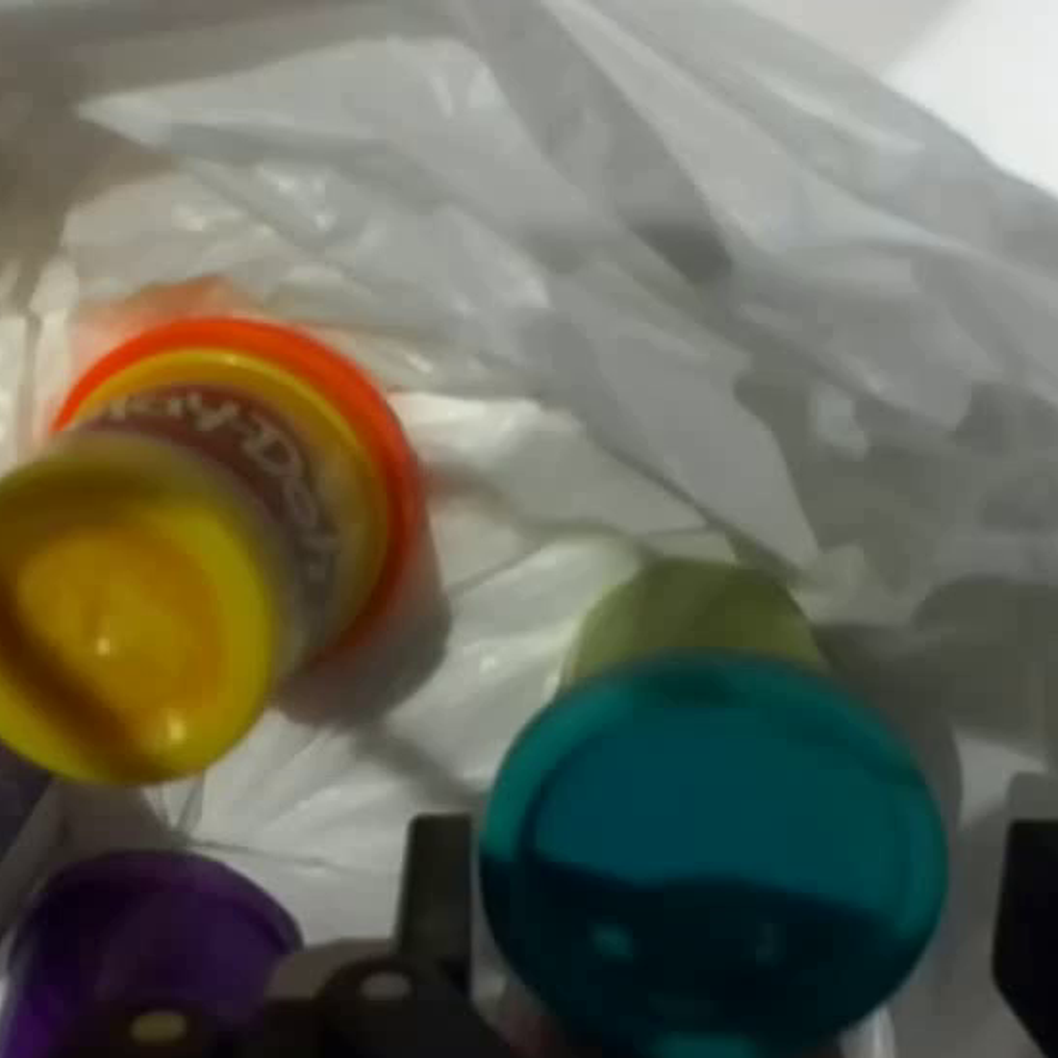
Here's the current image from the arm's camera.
the teal-lidded tub at (710,866) width (real) = 1.9 inches
the plastic bag at (633,191) depth value = 5.2 inches
the teal-lidded tub at (710,866) observed depth = 5.9 inches
